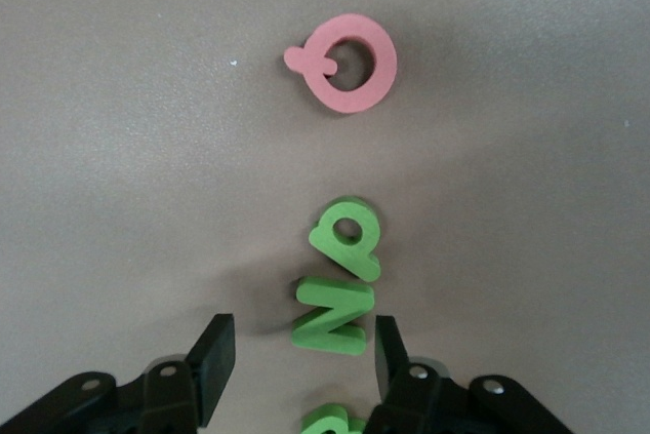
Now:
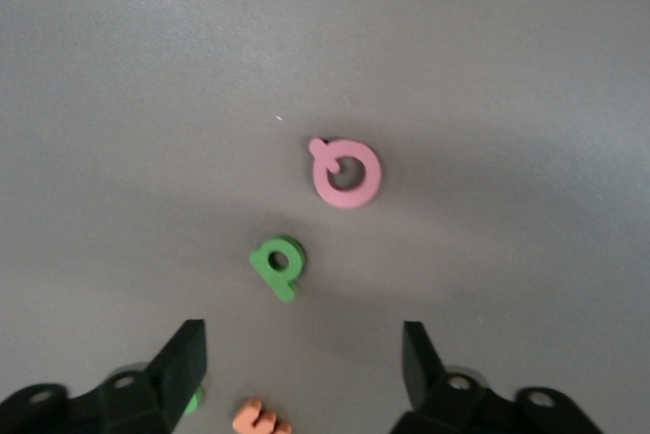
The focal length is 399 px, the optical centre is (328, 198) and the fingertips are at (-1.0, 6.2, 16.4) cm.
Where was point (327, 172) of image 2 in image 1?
[327, 78]
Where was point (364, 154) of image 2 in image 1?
[355, 24]
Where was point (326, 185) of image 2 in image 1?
[334, 92]
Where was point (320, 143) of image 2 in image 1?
[295, 50]
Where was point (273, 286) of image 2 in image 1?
[350, 267]
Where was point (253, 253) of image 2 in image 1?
[313, 231]
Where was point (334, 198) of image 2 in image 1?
[355, 102]
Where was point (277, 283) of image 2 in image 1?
[354, 261]
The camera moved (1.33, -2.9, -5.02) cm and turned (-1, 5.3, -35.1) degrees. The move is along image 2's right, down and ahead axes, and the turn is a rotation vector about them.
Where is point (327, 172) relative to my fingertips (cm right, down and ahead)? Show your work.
In image 1: (327, 78)
Lens distortion: small
Without the rotation = (327, 78) rotated by (1, -5.3, 35.1) degrees = (364, 82)
Shift in y = 82 − 172 = -90 px
Pixels from centre = 82 − 198 = -116 px
Depth = (focal length × move down − pixels from centre × move ahead) ÷ shift = (399 × (-2.9) − (-116) × (-5.02)) ÷ (-90) = (-1157.1 − 582.32) ÷ (-90) = -1739.42 ÷ (-90) = 19.3 cm
Right of the camera = (x − centre x) × depth ÷ focal length = (327 − 328) × 19.3 ÷ 399 = 0.0 cm
Down from the camera = (y − centre y) × depth ÷ focal length = (172 − 198) × 19.3 ÷ 399 = -1.3 cm
From the fingertips = (right, down, depth) − fingertips = (0.0, -1.3, 19.3) − (-1.0, 6.2, 16.4) = (1.0, -7.5, 2.9) cm
Would closing now pinch that exact spot? no
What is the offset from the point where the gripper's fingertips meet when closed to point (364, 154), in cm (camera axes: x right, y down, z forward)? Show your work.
In image 1: (355, 24)
Lens distortion: small
Without the rotation = (355, 24) rotated by (1, -5.3, 35.1) degrees = (417, 55)
Shift in y = 55 − 154 = -99 px
Pixels from centre = 55 − 198 = -143 px
Depth = (focal length × move down − pixels from centre × move ahead) ÷ shift = (399 × (-2.9) − (-143) × (-5.02)) ÷ (-99) = (-1157.1 − 717.86) ÷ (-99) = -1874.96 ÷ (-99) = 18.9 cm
Right of the camera = (x − centre x) × depth ÷ focal length = (364 − 328) × 18.9 ÷ 399 = 1.7 cm
Down from the camera = (y − centre y) × depth ÷ focal length = (154 − 198) × 18.9 ÷ 399 = -2.1 cm
From the fingertips = (right, down, depth) − fingertips = (1.7, -2.1, 18.9) − (-1.0, 6.2, 16.4) = (2.7, -8.3, 2.5) cm
Would closing now pinch that exact spot? no
